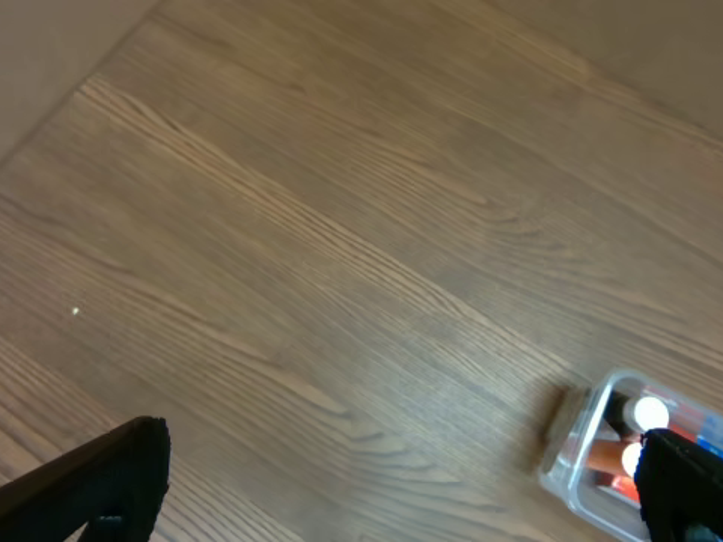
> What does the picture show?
A gripper's two black fingers are over a brown wood-grain surface, with a clear plastic container of colorful items at the lower right.
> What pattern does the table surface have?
Brown wood grain
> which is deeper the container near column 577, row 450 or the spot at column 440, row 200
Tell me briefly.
The spot at column 440, row 200 is more distant.
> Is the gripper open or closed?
The gripper is open, with its two black fingers spread wide apart.
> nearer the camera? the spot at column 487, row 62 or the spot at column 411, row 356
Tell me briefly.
Should be the spot at column 411, row 356.
